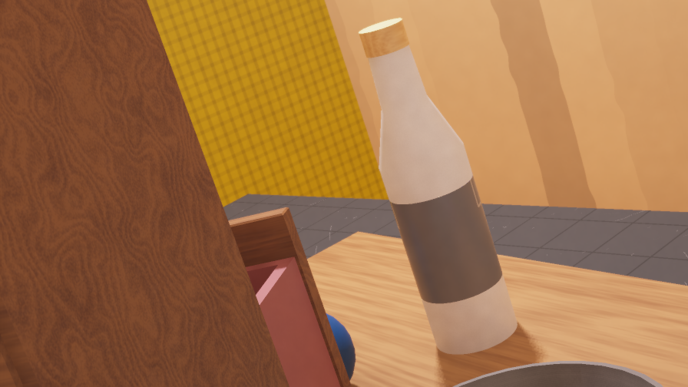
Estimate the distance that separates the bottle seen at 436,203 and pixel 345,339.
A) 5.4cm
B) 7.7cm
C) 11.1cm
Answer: C
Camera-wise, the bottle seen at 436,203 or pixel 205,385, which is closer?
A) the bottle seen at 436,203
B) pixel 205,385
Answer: B
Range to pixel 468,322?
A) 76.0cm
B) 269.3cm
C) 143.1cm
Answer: A
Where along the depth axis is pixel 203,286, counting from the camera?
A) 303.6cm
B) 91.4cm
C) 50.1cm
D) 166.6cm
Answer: C
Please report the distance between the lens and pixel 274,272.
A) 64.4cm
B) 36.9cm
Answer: A
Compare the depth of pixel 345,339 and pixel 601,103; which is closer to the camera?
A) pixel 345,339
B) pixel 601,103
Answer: A
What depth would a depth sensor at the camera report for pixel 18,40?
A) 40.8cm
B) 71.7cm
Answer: A
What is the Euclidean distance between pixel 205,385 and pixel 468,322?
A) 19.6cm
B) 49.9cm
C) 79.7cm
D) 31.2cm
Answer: D
